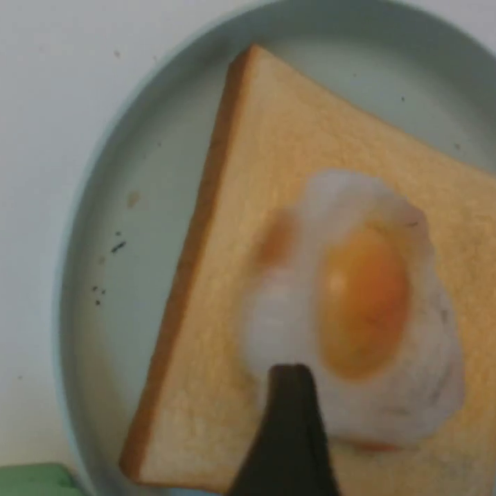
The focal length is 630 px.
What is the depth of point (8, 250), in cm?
17.3
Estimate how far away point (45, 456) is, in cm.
17.3
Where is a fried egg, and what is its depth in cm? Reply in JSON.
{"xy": [357, 312], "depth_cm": 16.3}
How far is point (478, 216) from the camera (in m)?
0.196
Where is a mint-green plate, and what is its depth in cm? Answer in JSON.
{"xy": [100, 276], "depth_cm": 17.4}
